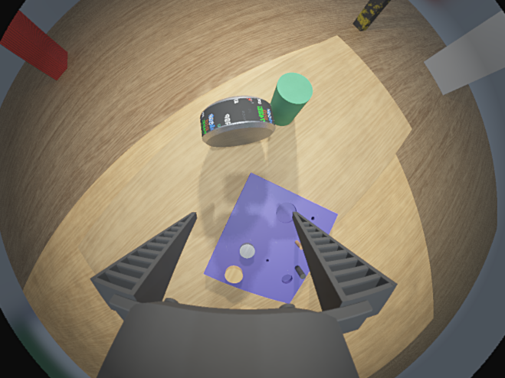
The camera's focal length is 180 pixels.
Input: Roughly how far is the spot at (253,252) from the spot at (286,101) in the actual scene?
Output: 18.2 cm
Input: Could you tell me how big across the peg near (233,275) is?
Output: 2.3 cm
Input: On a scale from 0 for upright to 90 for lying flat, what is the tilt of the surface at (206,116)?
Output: 42 degrees
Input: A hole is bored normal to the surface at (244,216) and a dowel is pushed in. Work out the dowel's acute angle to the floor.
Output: 90 degrees
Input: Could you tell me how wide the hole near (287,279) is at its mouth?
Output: 1.6 cm
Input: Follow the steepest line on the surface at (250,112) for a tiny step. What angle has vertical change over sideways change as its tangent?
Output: 18 degrees
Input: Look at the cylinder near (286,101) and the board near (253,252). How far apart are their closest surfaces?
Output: 7.8 cm
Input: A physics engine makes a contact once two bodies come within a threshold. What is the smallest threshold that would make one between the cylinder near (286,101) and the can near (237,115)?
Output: 0.5 cm
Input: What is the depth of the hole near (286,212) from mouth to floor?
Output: 0.5 cm
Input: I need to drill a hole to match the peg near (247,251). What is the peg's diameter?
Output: 1.9 cm
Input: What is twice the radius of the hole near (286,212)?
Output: 2.8 cm
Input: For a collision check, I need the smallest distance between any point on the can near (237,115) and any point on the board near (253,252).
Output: 3.9 cm
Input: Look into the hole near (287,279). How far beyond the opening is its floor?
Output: 0.7 cm
